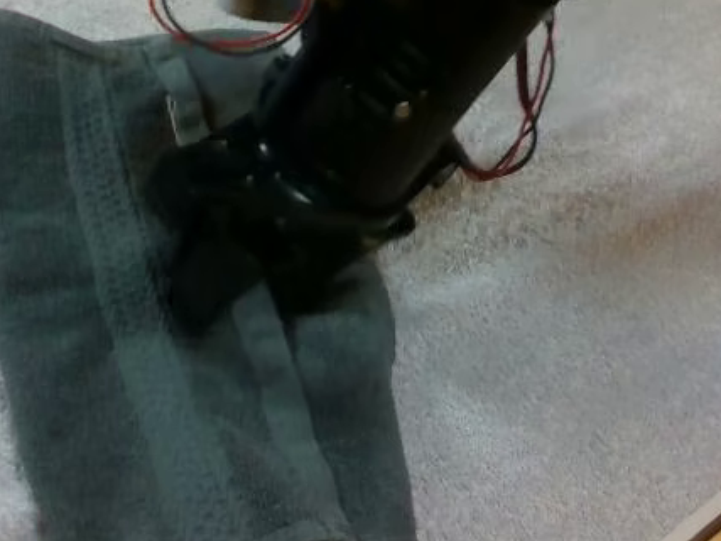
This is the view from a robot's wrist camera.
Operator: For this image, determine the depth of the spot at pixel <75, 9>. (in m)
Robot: 0.506 metres
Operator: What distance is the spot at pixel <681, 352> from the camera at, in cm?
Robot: 48.0 centimetres
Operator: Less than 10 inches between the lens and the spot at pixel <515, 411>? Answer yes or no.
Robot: no
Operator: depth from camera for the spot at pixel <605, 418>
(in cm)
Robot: 45.2 centimetres
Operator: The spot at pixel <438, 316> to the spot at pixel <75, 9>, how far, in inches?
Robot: 9.0 inches
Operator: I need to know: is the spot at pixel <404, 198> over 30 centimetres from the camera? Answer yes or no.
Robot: yes
